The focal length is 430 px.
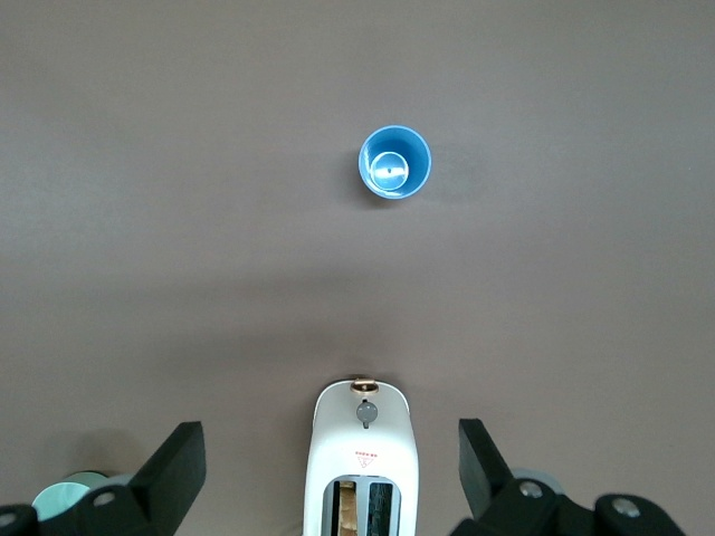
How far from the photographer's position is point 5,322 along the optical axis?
2.096 feet

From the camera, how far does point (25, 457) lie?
2.196ft

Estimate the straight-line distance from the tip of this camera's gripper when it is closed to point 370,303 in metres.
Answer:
0.465

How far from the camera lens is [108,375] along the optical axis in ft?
2.129

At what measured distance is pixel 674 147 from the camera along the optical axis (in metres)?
0.593

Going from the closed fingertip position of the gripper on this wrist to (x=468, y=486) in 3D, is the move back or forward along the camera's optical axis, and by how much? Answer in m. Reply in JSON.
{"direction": "back", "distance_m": 0.032}

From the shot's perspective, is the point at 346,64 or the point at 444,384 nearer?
the point at 346,64

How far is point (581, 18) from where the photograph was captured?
0.572 metres

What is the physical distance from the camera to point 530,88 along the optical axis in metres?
0.585

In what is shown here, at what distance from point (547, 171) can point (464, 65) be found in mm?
186

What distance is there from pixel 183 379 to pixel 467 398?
42.7 centimetres

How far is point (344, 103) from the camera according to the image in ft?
1.941

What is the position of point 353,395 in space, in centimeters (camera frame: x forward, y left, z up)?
(58.1, 0.9, -17.0)

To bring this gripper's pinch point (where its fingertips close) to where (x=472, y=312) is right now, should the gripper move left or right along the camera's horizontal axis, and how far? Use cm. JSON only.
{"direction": "right", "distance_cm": 17.3}

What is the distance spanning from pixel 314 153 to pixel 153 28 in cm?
27.4

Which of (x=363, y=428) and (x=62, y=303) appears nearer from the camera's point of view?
(x=363, y=428)

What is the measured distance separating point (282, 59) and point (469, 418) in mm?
581

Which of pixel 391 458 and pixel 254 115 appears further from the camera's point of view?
pixel 254 115

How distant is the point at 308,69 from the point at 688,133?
53.0cm

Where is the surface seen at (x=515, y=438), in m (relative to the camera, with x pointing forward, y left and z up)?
(0.653, -0.236, -0.256)

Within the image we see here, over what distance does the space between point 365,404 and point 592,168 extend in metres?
0.447

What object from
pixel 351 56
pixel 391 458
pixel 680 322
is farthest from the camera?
pixel 680 322

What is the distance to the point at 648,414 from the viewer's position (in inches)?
25.40

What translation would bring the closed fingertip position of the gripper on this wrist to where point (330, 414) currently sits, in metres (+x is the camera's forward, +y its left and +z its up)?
(0.385, 0.028, -0.125)

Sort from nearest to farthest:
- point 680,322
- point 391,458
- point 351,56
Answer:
point 391,458
point 351,56
point 680,322

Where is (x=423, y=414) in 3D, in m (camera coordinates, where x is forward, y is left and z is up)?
(0.650, -0.096, -0.219)

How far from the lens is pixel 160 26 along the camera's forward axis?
22.85 inches
